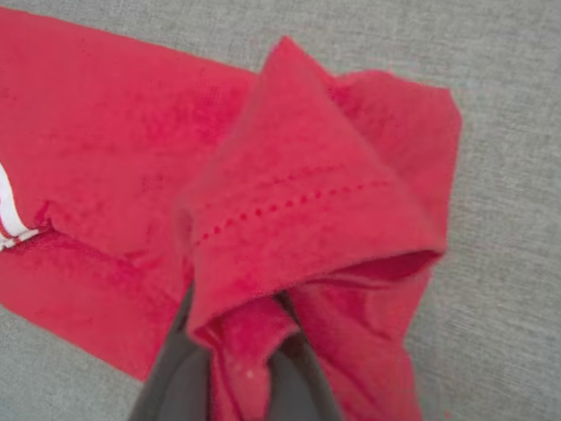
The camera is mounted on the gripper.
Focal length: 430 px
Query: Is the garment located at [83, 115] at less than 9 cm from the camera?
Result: nope
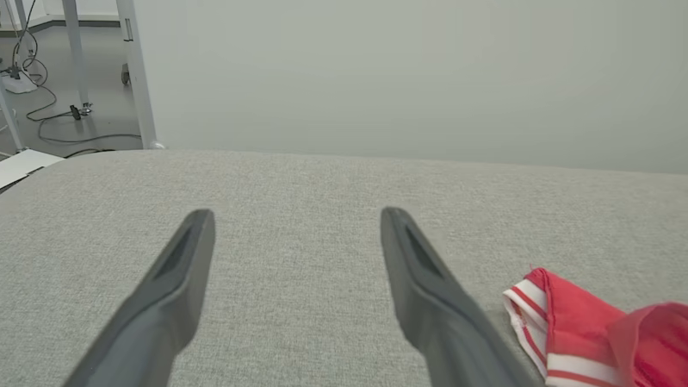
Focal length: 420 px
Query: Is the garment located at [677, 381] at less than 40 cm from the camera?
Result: yep
